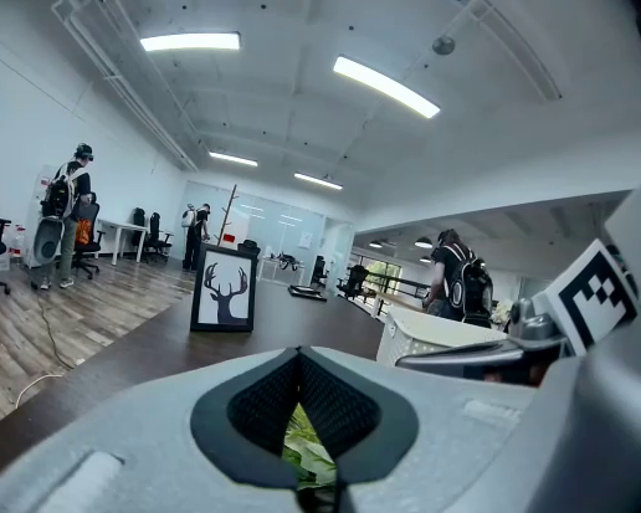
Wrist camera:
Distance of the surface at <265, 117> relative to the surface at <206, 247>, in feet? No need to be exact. 14
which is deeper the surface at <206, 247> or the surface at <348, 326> surface at <348, 326>
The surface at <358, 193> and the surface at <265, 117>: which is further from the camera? surface at <358, 193>
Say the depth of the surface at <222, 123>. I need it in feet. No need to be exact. 12
